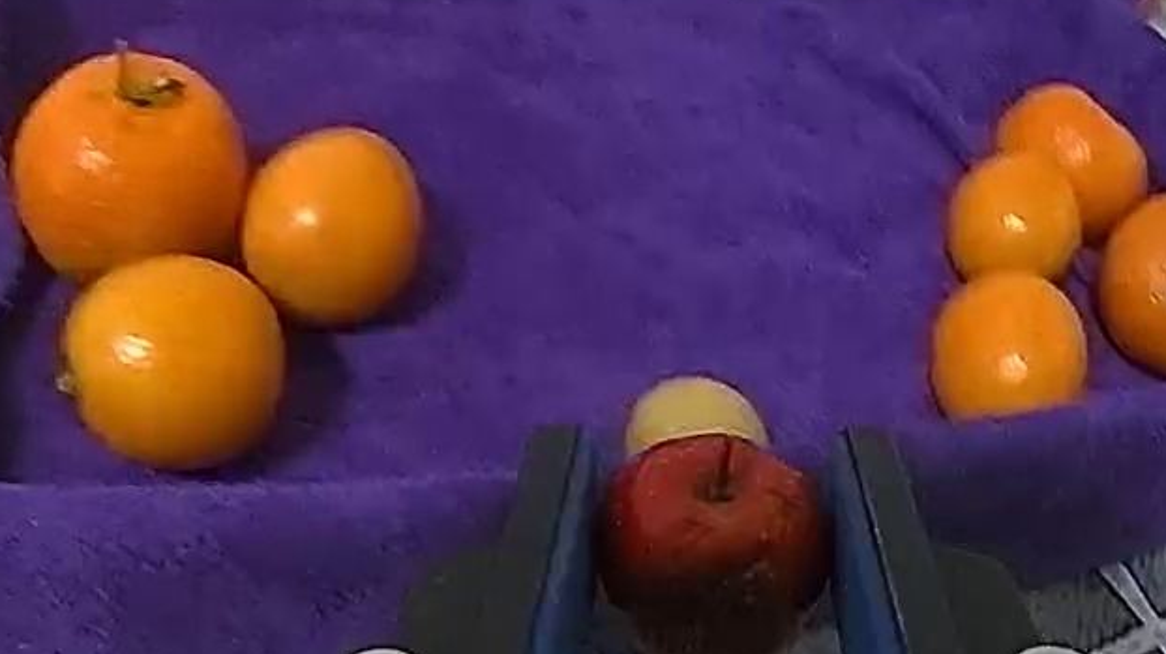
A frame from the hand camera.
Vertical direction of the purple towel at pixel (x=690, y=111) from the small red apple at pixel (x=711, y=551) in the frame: up
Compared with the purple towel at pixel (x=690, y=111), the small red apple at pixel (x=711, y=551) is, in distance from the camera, closer.
